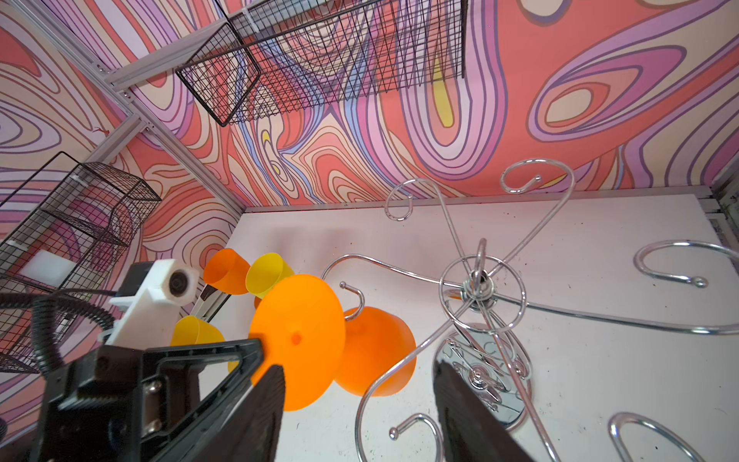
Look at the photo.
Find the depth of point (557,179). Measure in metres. That's 0.546 m.
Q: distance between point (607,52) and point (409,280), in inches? The distance is about 18.2 in.
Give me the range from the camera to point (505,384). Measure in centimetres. About 40.7 cm.
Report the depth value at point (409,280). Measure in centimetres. 56.5 cm from the camera.
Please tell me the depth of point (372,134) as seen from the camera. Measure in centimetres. Around 58.9 cm.
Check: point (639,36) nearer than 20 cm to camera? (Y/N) N.
